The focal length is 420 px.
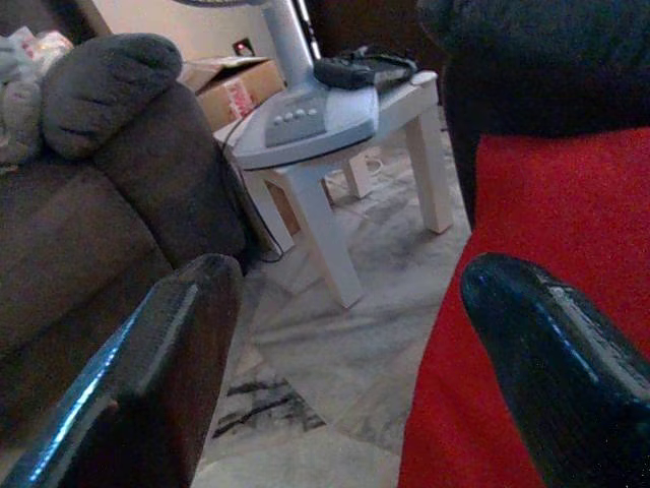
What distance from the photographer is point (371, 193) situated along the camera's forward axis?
1.103 m

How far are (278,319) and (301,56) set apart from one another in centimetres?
50.8

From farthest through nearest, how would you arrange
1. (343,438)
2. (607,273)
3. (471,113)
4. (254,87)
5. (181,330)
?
(254,87)
(343,438)
(471,113)
(607,273)
(181,330)

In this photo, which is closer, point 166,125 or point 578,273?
point 578,273

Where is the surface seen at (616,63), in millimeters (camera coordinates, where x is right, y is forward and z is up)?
(184, 259, 116)

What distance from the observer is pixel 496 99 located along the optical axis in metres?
0.359

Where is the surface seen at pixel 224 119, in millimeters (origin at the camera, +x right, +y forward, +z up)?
(-229, 898, 275)

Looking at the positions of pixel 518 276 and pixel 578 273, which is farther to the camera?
pixel 578 273

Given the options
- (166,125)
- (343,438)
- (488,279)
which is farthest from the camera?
(166,125)

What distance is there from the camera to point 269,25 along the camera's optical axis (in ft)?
2.071

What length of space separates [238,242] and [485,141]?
655 mm

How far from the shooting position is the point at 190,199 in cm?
82.4

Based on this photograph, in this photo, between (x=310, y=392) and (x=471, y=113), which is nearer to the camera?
(x=471, y=113)

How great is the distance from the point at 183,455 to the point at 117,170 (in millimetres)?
767

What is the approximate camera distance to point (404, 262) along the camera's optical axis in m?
0.872

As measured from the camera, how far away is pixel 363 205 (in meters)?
1.069

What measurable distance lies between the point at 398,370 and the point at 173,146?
0.582 m

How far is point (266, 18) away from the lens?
2.030 feet

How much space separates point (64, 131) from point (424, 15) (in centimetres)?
58.7

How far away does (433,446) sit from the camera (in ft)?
1.112

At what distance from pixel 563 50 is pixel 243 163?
462mm

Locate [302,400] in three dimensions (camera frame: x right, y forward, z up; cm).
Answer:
(-4.6, 71.0, -27.1)

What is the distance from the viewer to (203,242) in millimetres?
873
